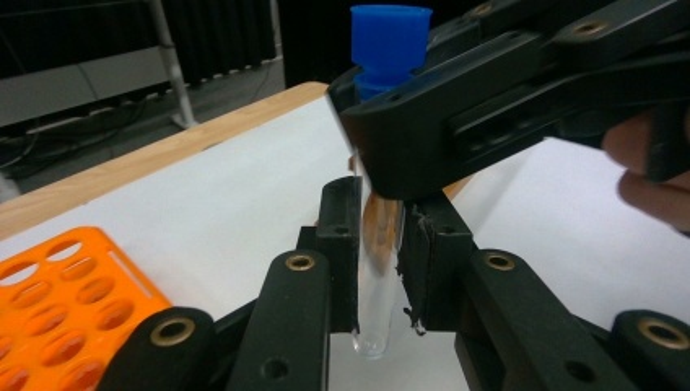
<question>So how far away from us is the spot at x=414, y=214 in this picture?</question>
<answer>Approximately 7.9 cm</answer>
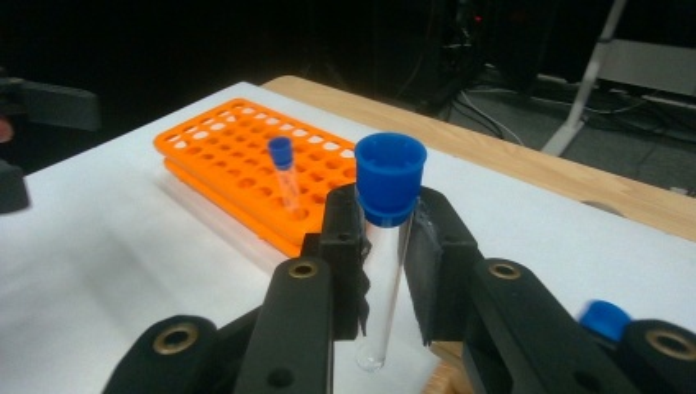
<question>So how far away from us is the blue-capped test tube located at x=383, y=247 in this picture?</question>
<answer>Approximately 8.3 cm</answer>
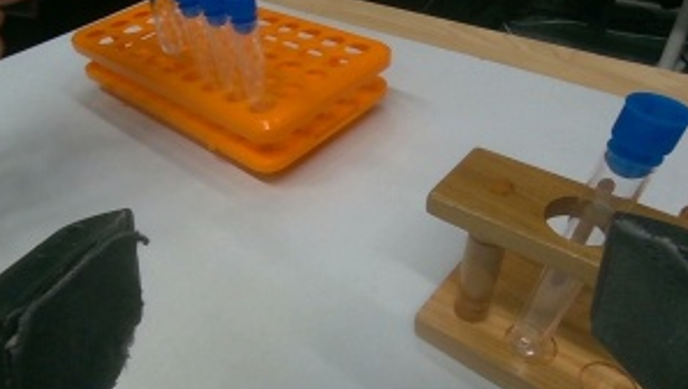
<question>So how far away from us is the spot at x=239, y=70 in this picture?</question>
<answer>Approximately 28.1 cm</answer>
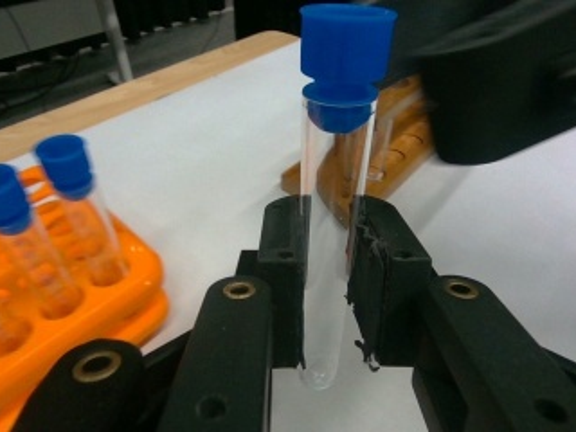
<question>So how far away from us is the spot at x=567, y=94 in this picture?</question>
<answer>Approximately 6.4 cm</answer>
